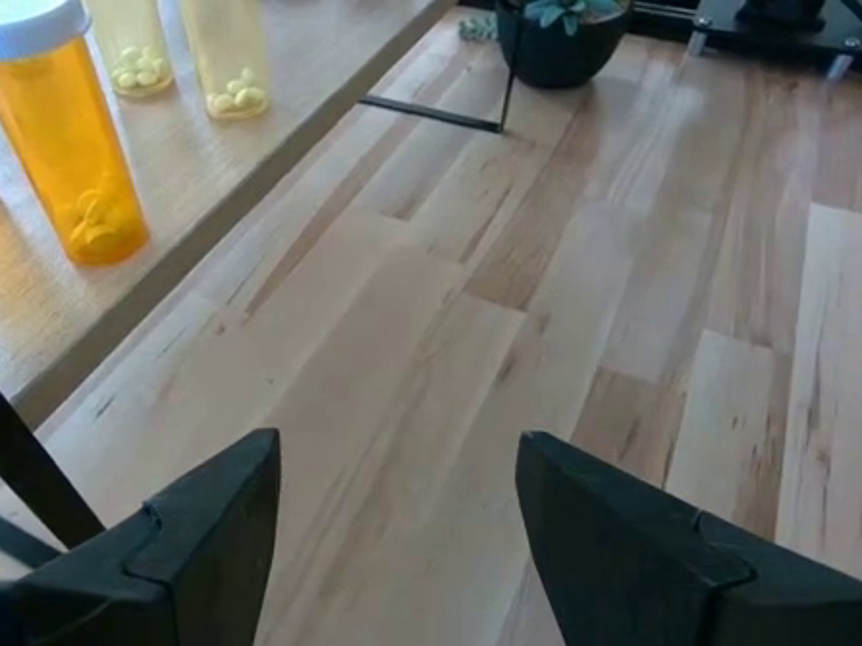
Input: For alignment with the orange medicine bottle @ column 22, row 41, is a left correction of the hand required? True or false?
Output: true
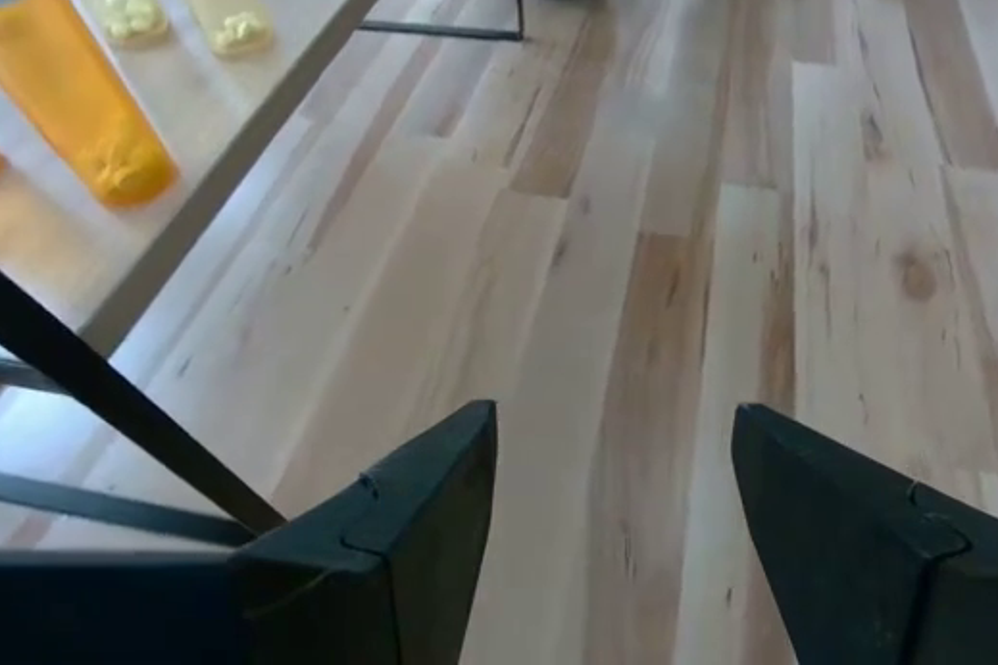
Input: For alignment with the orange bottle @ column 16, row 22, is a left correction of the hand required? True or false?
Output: true
